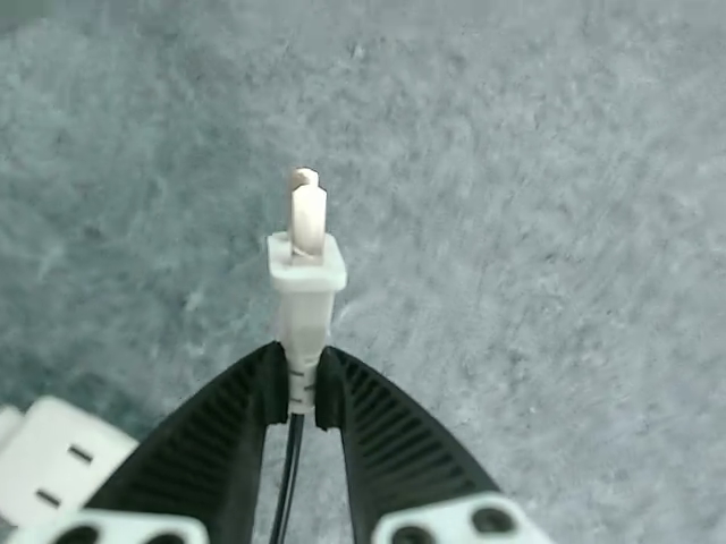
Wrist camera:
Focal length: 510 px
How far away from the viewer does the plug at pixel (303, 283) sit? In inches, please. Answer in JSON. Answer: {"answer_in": 4.3}
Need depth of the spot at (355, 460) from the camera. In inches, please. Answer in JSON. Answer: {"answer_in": 3.7}
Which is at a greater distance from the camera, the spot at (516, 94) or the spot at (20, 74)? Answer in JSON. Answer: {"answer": "spot at (516, 94)"}
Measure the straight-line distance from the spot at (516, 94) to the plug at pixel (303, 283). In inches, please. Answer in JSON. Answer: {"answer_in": 7.3}
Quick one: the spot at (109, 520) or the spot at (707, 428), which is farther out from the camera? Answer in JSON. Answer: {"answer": "spot at (707, 428)"}
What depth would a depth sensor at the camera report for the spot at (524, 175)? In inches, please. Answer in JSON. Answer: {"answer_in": 9.4}
